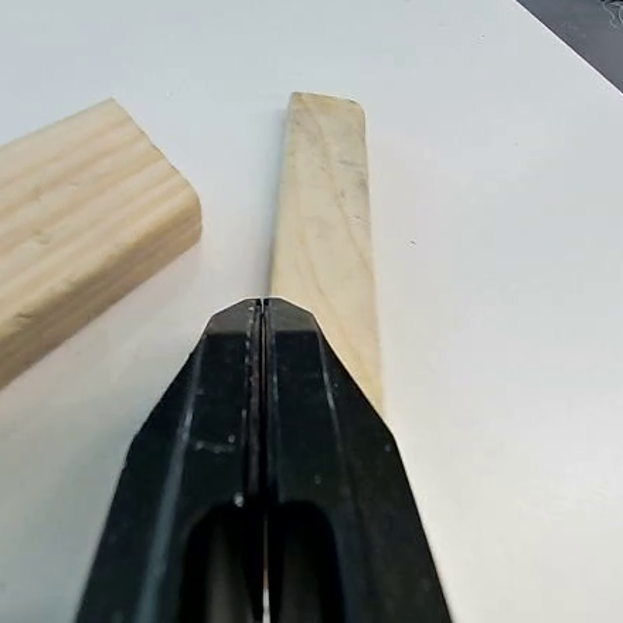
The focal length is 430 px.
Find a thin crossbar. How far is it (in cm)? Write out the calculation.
Position in the image: (324, 228)
Edge pixels: (273, 260), (373, 253)
Apparent span = √((373 − 273)² + (260 − 253)²) = 100 px
True span ≈ 3.2 cm
Distance from the camera = focal length × true span / apparent span = 430 × 3.2 / 100 = 13.8 cm
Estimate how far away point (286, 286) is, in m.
0.121
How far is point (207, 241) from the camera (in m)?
0.138
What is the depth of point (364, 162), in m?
0.154
